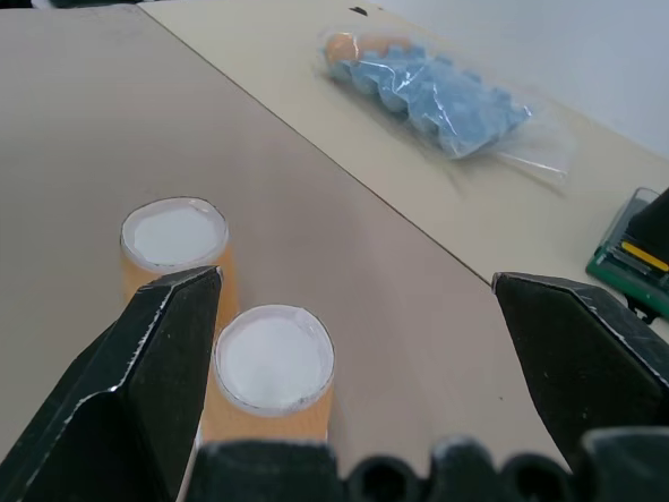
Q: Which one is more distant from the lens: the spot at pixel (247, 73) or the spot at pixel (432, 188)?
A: the spot at pixel (247, 73)
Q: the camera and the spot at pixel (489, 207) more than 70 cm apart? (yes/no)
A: no
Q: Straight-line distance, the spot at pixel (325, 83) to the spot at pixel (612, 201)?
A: 35.3 cm
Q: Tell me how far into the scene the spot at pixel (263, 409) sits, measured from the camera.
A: 16.8 cm
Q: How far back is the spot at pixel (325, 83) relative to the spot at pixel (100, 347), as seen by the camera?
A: 49.4 cm
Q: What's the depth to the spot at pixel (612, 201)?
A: 47.8 cm
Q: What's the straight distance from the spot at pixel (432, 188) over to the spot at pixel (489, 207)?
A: 5.7 cm
